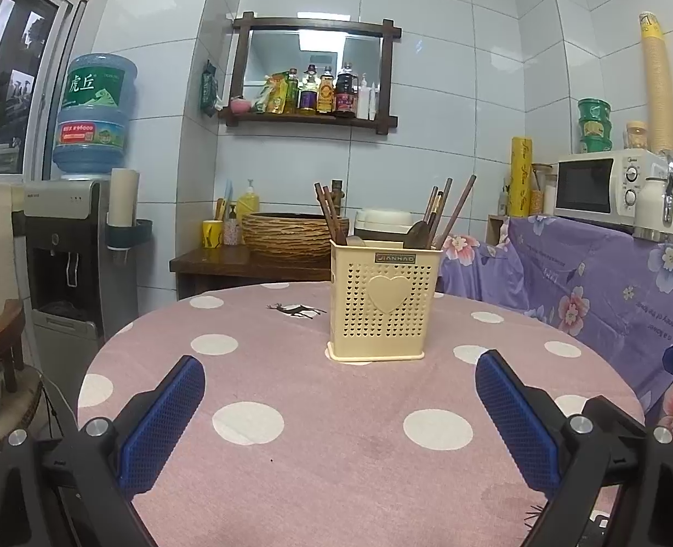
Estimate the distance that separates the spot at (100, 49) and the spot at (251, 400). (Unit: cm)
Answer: 139.3cm.
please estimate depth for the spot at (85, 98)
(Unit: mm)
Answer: 680mm.
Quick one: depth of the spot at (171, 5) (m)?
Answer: 0.828m.
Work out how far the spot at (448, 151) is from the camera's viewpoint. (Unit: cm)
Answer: 140.3cm.
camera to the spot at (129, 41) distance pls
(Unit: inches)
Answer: 33.4in.
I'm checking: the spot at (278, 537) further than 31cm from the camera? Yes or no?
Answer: No.
